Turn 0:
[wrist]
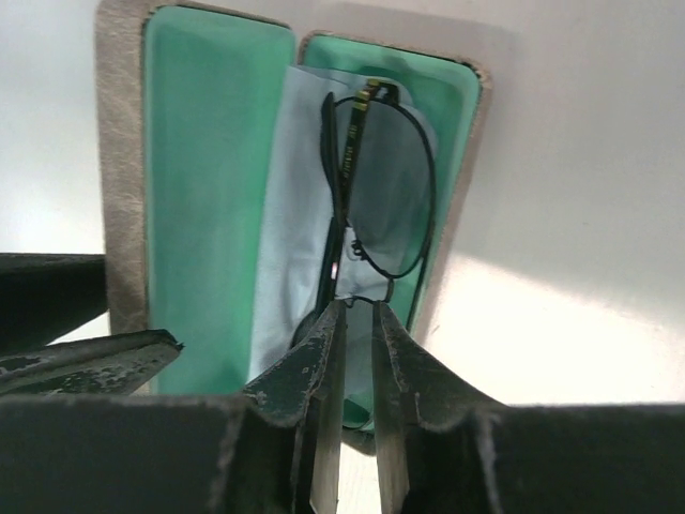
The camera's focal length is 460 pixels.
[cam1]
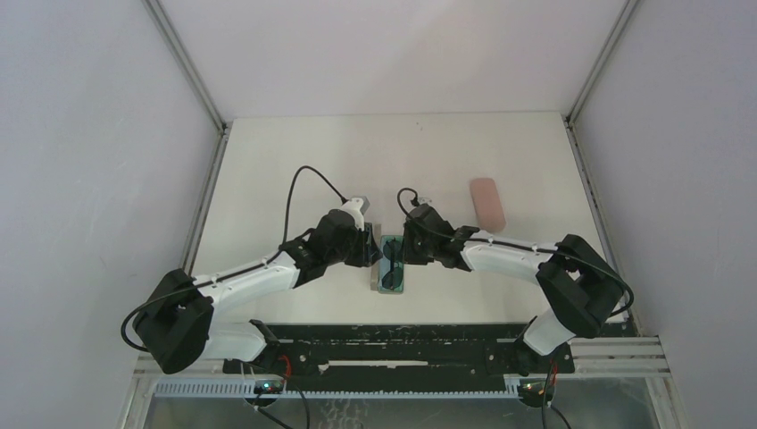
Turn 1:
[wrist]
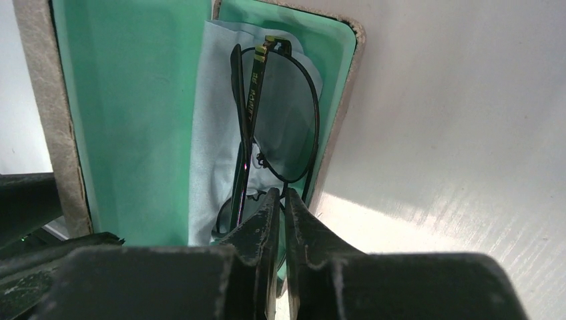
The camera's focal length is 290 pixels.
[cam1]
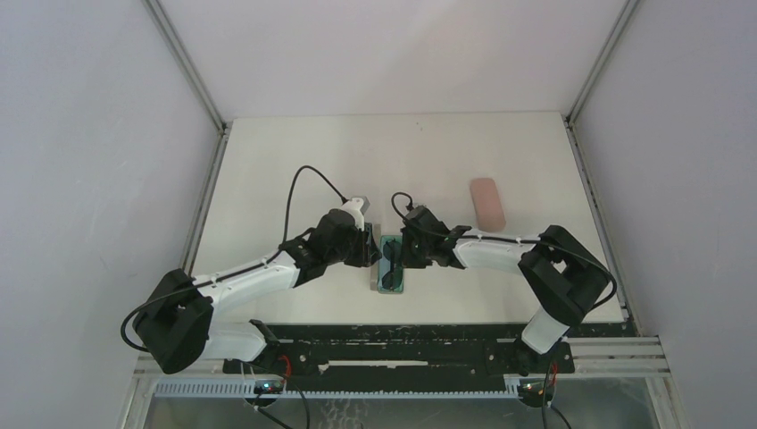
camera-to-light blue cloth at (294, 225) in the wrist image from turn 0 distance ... 17.9 cm
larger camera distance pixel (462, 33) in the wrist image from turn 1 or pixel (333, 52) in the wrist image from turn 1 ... pixel (333, 52) in the wrist image from turn 1
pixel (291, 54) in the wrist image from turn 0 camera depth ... 16.4 cm
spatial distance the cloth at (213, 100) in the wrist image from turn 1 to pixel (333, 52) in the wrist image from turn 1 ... 6.1 cm
